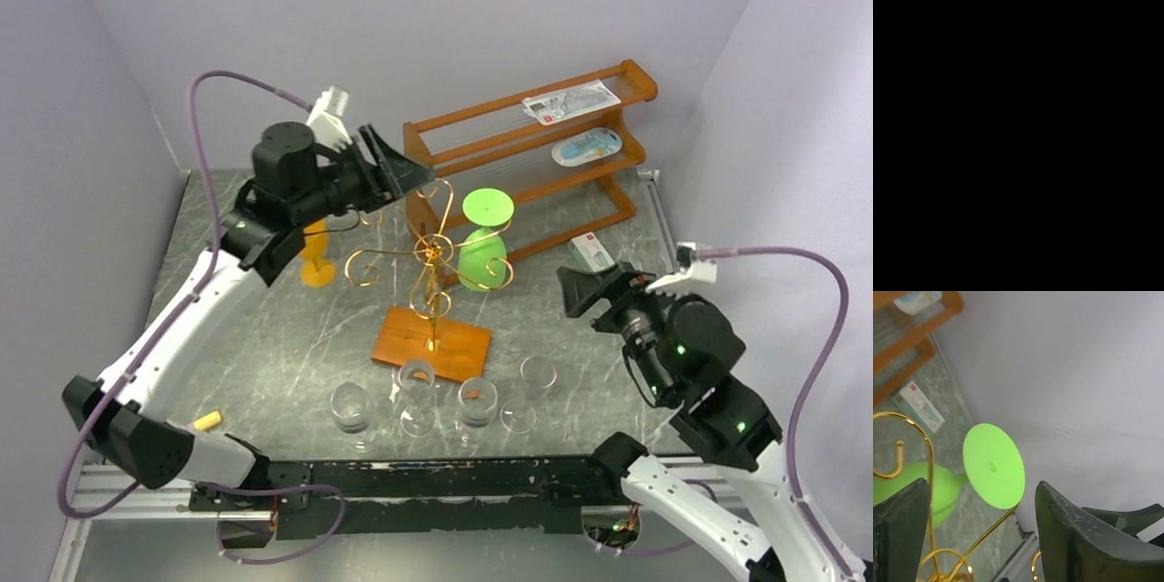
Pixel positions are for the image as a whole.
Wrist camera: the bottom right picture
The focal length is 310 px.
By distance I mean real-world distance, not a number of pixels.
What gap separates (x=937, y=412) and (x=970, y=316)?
29.1 cm

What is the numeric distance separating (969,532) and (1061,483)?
10.54 inches

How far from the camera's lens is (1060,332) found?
701 mm

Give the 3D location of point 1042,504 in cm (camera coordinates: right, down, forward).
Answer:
(1.0, 2.8, 12.7)

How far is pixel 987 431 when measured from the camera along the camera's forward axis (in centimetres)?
26.2

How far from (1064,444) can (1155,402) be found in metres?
0.221

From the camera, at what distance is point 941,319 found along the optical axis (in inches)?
23.14

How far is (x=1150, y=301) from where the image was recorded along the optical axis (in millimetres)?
613

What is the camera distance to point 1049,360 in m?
0.728

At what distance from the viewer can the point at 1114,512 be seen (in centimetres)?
41.2

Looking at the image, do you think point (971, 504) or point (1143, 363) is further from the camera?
point (971, 504)

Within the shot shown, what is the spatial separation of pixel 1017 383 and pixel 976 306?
22.3 cm

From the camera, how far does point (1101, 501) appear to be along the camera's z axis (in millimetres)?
753

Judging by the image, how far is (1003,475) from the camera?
0.260 m

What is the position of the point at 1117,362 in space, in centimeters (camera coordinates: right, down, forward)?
(20.7, -15.5, 66.5)

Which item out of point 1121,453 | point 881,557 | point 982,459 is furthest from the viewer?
point 1121,453

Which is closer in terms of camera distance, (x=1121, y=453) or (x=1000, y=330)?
(x=1121, y=453)

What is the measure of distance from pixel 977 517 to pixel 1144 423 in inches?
16.72

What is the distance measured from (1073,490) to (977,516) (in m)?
0.252

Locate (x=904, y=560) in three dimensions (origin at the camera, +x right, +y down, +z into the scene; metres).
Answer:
(-0.040, 0.044, 0.103)

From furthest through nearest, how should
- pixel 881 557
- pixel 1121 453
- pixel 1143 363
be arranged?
pixel 1121 453, pixel 1143 363, pixel 881 557

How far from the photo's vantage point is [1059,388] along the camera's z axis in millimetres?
733

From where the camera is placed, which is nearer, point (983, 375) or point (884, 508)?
point (884, 508)
